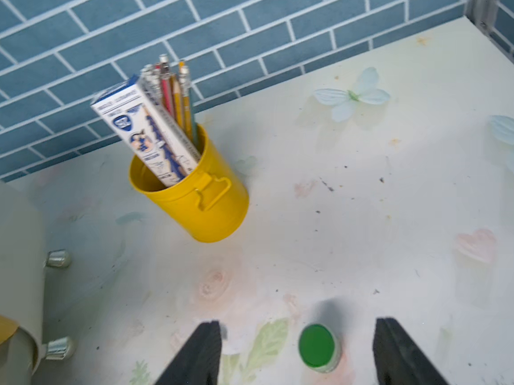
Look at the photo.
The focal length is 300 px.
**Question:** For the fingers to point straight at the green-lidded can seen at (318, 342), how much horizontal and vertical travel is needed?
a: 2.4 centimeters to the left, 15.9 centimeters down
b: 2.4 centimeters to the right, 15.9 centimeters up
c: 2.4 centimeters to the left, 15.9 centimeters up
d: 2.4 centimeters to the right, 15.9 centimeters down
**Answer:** d

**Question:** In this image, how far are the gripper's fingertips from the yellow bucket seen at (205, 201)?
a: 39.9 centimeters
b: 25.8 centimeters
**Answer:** b

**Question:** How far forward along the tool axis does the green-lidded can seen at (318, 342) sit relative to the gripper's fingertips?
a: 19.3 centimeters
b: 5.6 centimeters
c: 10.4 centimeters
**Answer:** c

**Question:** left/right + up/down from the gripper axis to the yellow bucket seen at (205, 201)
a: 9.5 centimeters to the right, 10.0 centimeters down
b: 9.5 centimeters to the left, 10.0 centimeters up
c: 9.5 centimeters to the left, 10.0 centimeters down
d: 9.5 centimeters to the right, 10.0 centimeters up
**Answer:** c

